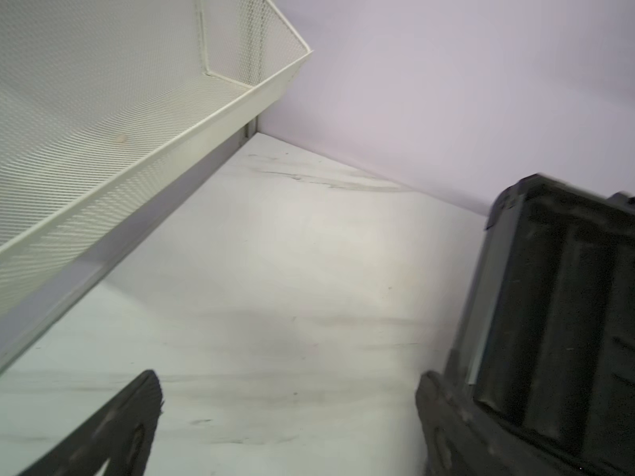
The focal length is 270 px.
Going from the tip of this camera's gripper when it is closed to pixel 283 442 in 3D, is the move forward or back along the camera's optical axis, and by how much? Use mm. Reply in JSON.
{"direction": "forward", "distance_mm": 126}

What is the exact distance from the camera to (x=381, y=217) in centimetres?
43.3

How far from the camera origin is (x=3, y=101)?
0.496 feet

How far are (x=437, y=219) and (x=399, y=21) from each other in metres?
0.285

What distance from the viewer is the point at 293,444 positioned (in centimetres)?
22.2

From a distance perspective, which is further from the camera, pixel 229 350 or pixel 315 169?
pixel 315 169

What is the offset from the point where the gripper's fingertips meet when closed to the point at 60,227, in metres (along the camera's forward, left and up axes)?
(0.010, 0.102, 0.054)

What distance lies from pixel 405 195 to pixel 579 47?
0.857 feet

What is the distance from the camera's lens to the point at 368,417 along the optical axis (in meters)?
0.248

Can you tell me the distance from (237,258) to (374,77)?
358 millimetres

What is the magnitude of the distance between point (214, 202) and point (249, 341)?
20.6cm

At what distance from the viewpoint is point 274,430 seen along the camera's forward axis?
225mm

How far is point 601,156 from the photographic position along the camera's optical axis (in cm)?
41.1

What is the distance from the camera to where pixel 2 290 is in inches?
3.85

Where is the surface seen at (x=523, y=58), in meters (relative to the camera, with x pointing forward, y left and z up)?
(0.380, -0.273, 0.225)

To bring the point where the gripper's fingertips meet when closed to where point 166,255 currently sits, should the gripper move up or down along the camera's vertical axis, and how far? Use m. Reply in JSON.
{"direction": "up", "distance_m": 0.029}

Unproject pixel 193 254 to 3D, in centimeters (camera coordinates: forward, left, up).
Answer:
(32.0, 15.6, -1.9)

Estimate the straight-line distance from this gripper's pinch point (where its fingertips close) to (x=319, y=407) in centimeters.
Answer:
17.6

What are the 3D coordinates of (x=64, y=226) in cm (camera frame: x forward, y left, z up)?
(10.7, 11.1, 0.5)

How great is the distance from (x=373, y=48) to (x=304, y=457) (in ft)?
1.658

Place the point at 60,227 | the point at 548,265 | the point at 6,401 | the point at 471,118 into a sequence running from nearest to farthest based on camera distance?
the point at 60,227 → the point at 6,401 → the point at 548,265 → the point at 471,118

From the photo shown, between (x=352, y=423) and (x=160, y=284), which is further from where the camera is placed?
(x=160, y=284)

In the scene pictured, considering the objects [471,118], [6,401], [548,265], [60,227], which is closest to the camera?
[60,227]

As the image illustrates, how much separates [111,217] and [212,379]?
0.167 meters

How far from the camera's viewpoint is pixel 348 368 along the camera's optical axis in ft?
0.890

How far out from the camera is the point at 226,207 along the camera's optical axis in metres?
0.383

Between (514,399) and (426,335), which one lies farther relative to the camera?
(426,335)
